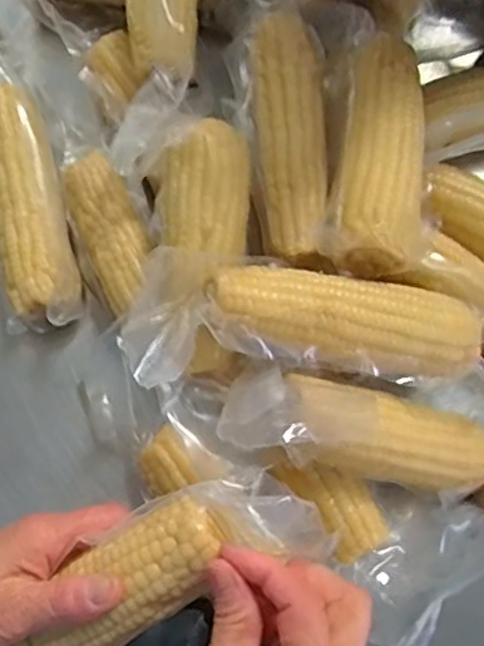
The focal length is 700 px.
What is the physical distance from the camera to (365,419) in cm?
38.5

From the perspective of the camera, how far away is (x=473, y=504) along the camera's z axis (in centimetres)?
44.1

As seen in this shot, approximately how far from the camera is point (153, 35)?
44.9 centimetres

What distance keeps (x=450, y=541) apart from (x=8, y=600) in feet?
0.835

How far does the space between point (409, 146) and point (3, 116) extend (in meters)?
0.268

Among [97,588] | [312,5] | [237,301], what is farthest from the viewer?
[312,5]

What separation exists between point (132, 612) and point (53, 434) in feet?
0.598

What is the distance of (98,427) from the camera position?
1.516ft

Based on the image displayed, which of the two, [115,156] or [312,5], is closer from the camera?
[115,156]

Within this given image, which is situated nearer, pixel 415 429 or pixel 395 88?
pixel 415 429

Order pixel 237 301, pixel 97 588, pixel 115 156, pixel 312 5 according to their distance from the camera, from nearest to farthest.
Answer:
pixel 97 588
pixel 237 301
pixel 115 156
pixel 312 5

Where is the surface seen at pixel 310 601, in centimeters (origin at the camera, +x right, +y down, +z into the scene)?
(2.8, 11.6, 28.3)

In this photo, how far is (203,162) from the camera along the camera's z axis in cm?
41.6

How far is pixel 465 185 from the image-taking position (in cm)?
47.9

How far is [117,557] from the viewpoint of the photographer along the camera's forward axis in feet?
1.044

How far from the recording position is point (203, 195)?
41.4cm

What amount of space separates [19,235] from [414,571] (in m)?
0.325

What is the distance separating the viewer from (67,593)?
0.996 feet

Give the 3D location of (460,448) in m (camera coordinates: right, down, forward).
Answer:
(0.128, 0.074, 0.416)

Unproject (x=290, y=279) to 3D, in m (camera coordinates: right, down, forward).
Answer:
(0.026, -0.023, 0.390)

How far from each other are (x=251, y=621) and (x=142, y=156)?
0.281m

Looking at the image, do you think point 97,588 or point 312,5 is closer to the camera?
point 97,588

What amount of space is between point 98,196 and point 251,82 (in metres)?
0.121
